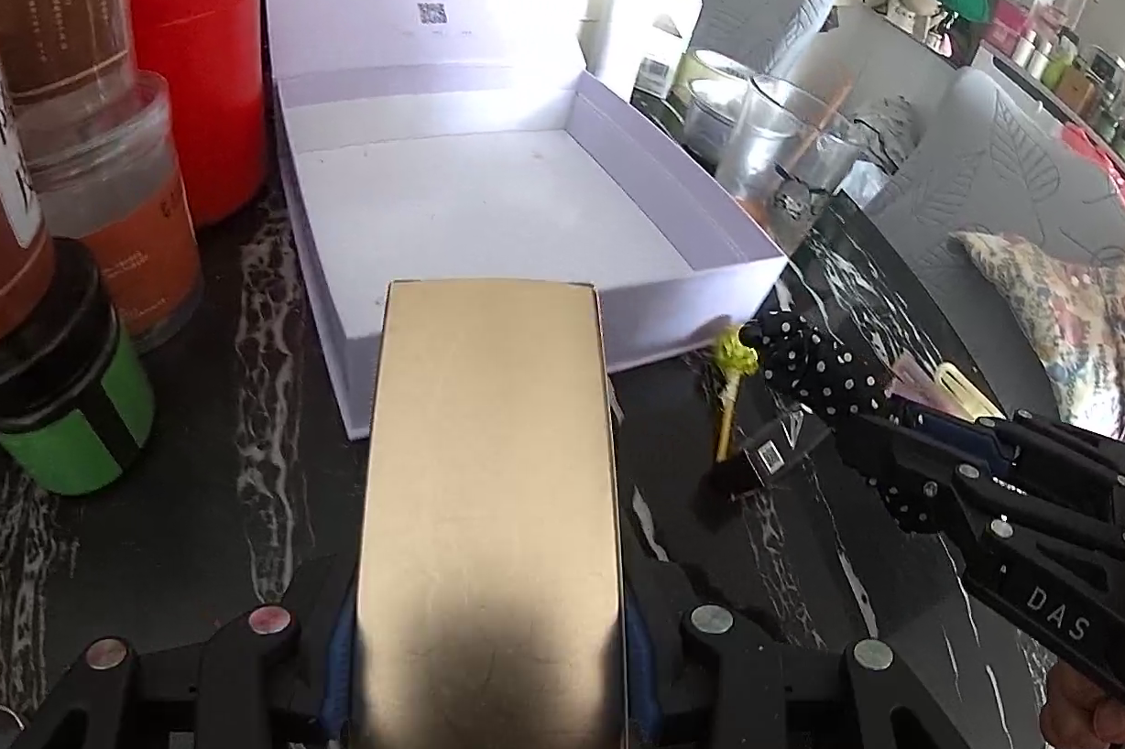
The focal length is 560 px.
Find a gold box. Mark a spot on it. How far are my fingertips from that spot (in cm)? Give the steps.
Where the fingertips would meet: at (482, 513), depth ≈ 13.1 cm
Gold box: at (488, 641), depth ≈ 8.3 cm
Ahead = object depth − fingertip depth = 8.3 − 13.1 = -4.8 cm
Right of the fingertips ≈ 0.1 cm
Down from the fingertips ≈ 0.9 cm
Straight-line distance = √(ahead² + right² + down²) = √((-4.8)² + 0.1² + 0.9²) = 4.9 cm
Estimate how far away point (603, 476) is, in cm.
9.7
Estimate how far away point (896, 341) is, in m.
0.33
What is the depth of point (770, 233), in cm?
32.7
